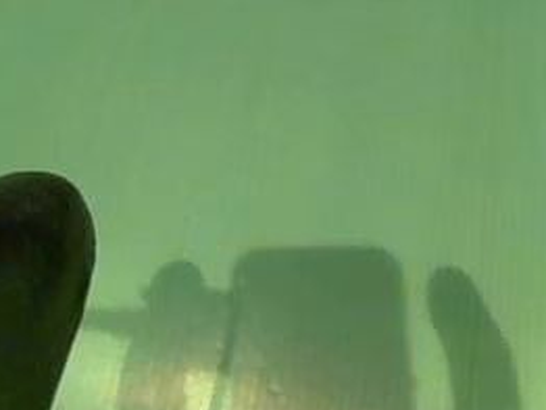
### Now find how far the point at (211, 94) is from the point at (307, 186). Use cm. Reply in plain English.
Going straight from the point at (307, 186) to the point at (211, 94) covers 4.7 cm.

### Can you measure the point at (540, 48) to the point at (261, 211) in cm? Reply in plain English.
The distance separating the point at (540, 48) and the point at (261, 211) is roughly 11.3 cm.

### Estimate the camera's range to the point at (540, 48). Use cm. Reply in plain English.
The point at (540, 48) has a depth from the camera of 28.4 cm.

### What's the distance from my viewpoint to the point at (261, 211) in cm? Reply in plain English.
The point at (261, 211) is at a depth of 25.9 cm.

### Which is at less depth: the point at (309, 406) or the point at (211, 94)? Reply in plain English.
The point at (309, 406) and the point at (211, 94) differ in depth, and the closer of them is the point at (309, 406).

### depth of the point at (307, 186)
Use cm. Reply in plain English.
From where the picture was taken, the point at (307, 186) is about 26.2 cm away.

### how far away is the point at (403, 263) from the point at (434, 242)
Use cm. Reply in plain English.
The estimated distance from the point at (403, 263) to the point at (434, 242) is 1.2 cm.

